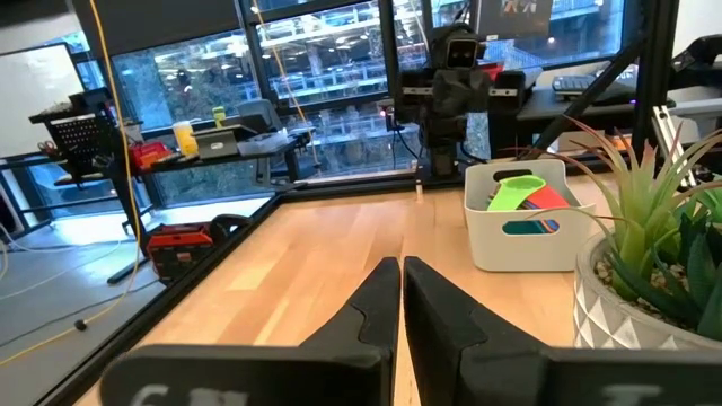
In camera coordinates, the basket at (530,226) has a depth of 15.8 in.
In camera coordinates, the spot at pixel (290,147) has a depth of 85.7 in.
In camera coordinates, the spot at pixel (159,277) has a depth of 90.1 in.
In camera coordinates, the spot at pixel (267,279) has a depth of 20.1 in.
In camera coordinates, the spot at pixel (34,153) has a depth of 133.2 in.
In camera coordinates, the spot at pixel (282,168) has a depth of 113.6 in.
